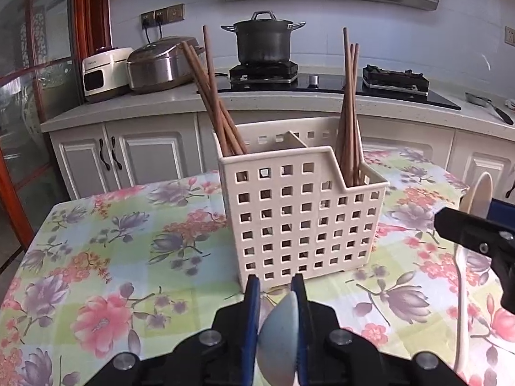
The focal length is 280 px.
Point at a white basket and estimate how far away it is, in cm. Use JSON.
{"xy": [293, 214], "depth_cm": 23.4}
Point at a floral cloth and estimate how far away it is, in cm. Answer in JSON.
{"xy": [135, 269], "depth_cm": 30.7}
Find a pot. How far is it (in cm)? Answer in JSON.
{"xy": [262, 40], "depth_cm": 80.5}
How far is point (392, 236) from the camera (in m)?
0.350
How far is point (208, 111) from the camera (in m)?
0.245
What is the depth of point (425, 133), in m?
0.675
